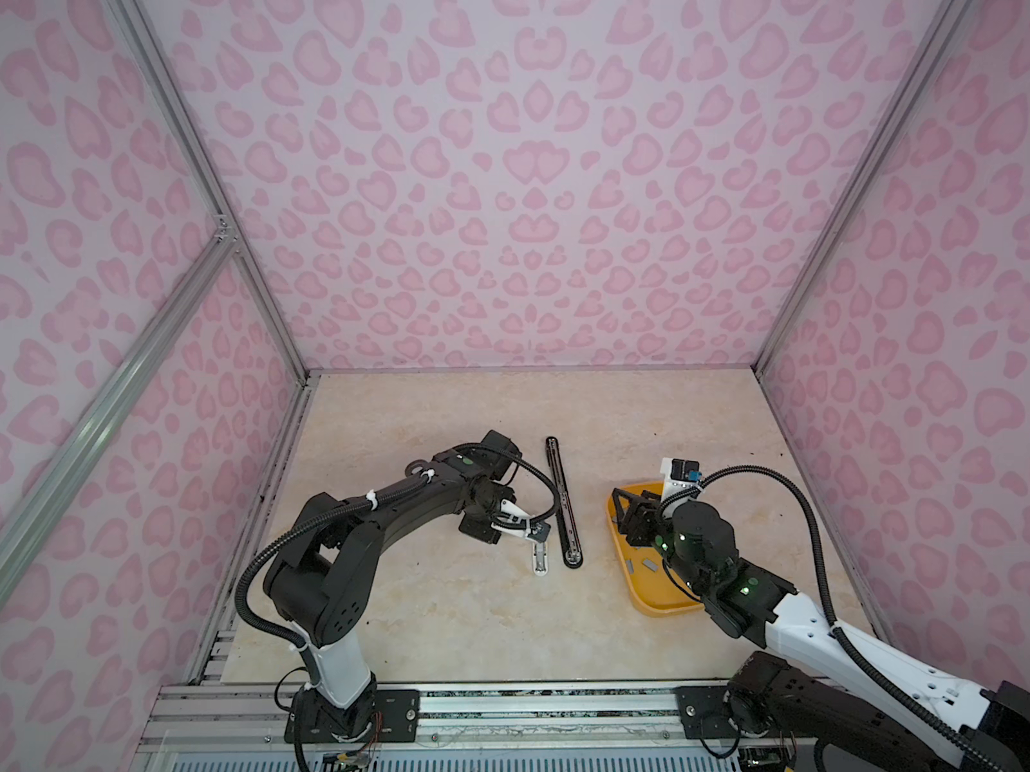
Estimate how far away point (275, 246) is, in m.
1.001
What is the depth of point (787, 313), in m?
1.119
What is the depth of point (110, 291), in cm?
69.4
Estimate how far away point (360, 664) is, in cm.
62.6
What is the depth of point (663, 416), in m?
1.138
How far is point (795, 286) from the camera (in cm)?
108.2
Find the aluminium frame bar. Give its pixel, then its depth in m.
(219, 242), 0.911 m
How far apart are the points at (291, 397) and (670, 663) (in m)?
1.043
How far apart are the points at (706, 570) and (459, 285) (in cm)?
77.3
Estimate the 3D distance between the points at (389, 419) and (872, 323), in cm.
101.7
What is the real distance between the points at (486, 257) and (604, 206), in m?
0.261
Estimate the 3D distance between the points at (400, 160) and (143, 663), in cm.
94.3
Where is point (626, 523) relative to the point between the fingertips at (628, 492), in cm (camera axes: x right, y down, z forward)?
-2.4, 3.3, -8.2
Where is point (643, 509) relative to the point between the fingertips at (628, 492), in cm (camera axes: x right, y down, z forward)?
-0.6, 0.7, -10.9
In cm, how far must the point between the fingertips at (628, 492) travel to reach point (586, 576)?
20.1
